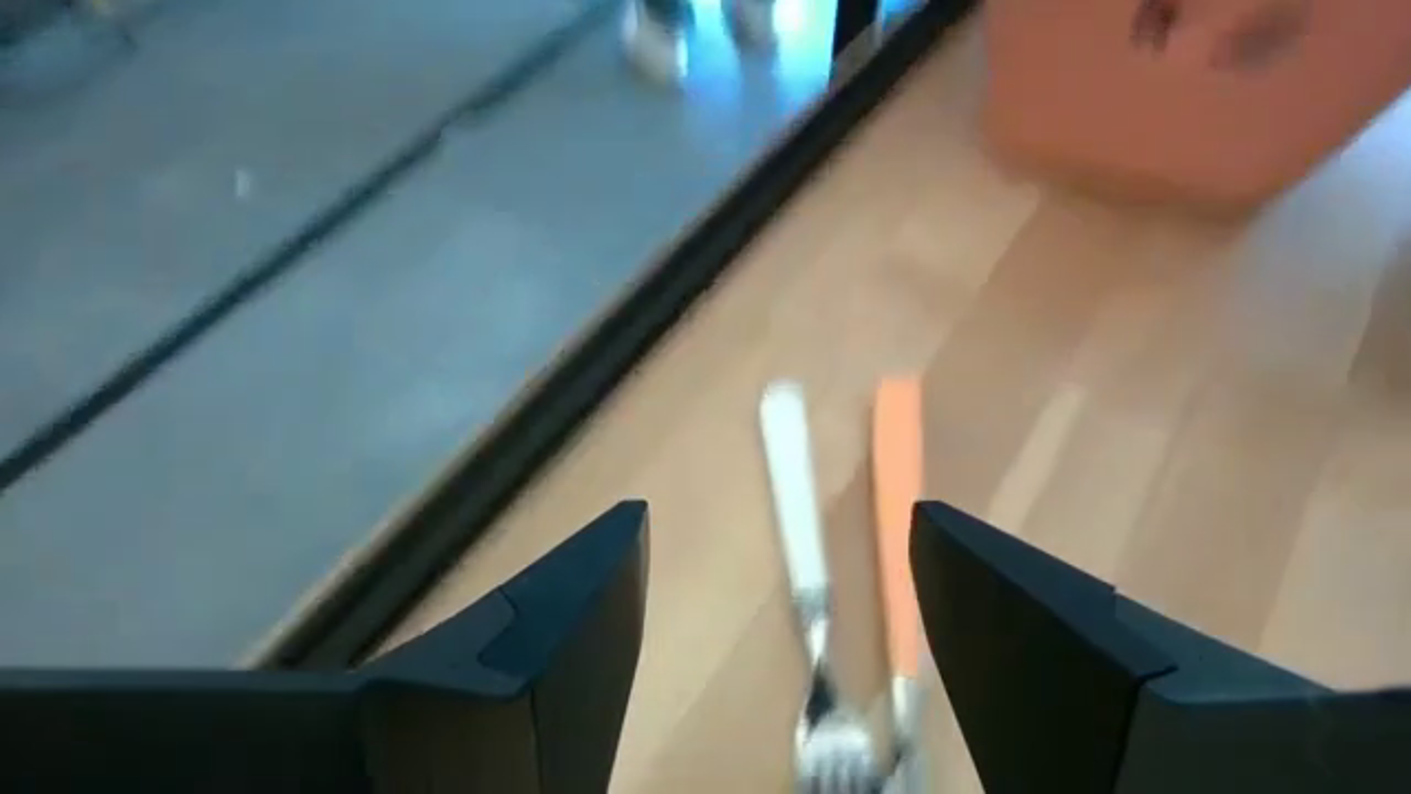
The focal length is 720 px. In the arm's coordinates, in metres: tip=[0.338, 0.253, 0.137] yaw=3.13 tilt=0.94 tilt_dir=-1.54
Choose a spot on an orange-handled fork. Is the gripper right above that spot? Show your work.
Orange-handled fork: pixel (898, 459)
Spot straight below the gripper: (768, 717)
Gap right in the image ~ 0.054 m
Gap up in the image ~ 0.091 m
Image right, in the arm's axes = (cos(yaw), sin(yaw)) = (cos(3.13), sin(3.13)) = (-1.000, 0.012)
Image up, in the arm's axes = (-sin(yaw), cos(yaw)) = (-0.012, -1.000)
Move = gap right * image right + gap up * image up = 0.054 * (-1.000, 0.012) + 0.091 * (-0.012, -1.000) = (-0.055, -0.090) m
Goal = tip + move = (0.338, 0.253) + (-0.055, -0.090) = (0.283, 0.163) m
Length of the move = sqrt((-0.055)**2 + (-0.090)**2) = 0.105 m
Lined up (within 0.02 m)? 0.105 >= 0.02, so no
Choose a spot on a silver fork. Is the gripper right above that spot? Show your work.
Silver fork: pixel (834, 757)
Spot straight below the gripper: (768, 717)
Gap right in the image ~ 0.021 m
Gap up in the image ~ -0.013 m
Image right, in the arm's axes = (cos(yaw), sin(yaw)) = (cos(3.13), sin(3.13)) = (-1.000, 0.012)
Image up, in the arm's axes = (-sin(yaw), cos(yaw)) = (-0.012, -1.000)
Move = gap right * image right + gap up * image up = 0.021 * (-1.000, 0.012) + (-0.013) * (-0.012, -1.000) = (-0.021, 0.013) m
Goal = tip + move = (0.338, 0.253) + (-0.021, 0.013) = (0.317, 0.266) m
Length of the move = sqrt((-0.021)**2 + 0.013**2) = 0.025 m
Lined up (within 0.02 m)? 0.025 >= 0.02, so no
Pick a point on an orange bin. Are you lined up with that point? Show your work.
Orange bin: pixel (1182, 100)
Spot straight below the gripper: (768, 717)
Gap right in the image ~ 0.181 m
Gap up in the image ~ 0.226 m
Image right, in the arm's axes = (cos(yaw), sin(yaw)) = (cos(3.13), sin(3.13)) = (-1.000, 0.012)
Image up, in the arm's axes = (-sin(yaw), cos(yaw)) = (-0.012, -1.000)
Move = gap right * image right + gap up * image up = 0.181 * (-1.000, 0.012) + 0.226 * (-0.012, -1.000) = (-0.184, -0.224) m
Goal = tip + move = (0.338, 0.253) + (-0.184, -0.224) = (0.154, 0.029) m
Length of the move = sqrt((-0.184)**2 + (-0.224)**2) = 0.290 m
Lined up (within 0.02 m)? 0.290 >= 0.02, so no
